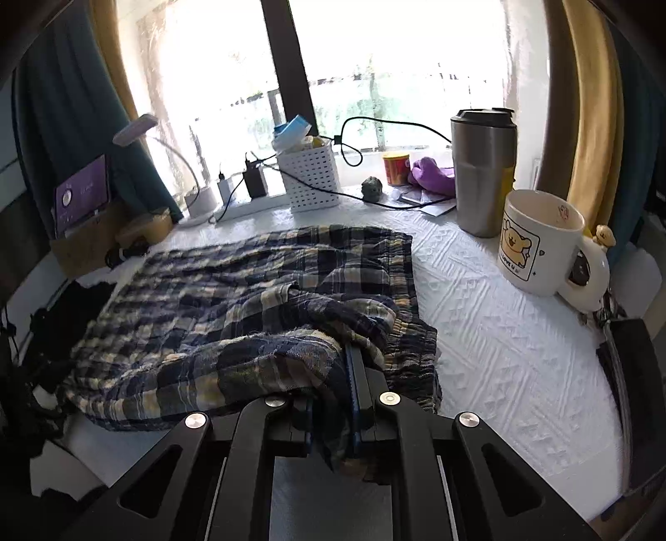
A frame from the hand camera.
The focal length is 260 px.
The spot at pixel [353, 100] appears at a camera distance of 1.518 m.
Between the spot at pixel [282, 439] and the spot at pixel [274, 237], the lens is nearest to the spot at pixel [282, 439].
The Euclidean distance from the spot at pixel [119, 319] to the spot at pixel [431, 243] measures 0.476 m.
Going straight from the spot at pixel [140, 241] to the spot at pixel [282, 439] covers 0.622 m.
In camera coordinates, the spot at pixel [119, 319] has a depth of 0.305 m.
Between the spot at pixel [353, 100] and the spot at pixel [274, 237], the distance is 1.745 m.
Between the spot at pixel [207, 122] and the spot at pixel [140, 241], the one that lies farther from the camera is the spot at pixel [207, 122].
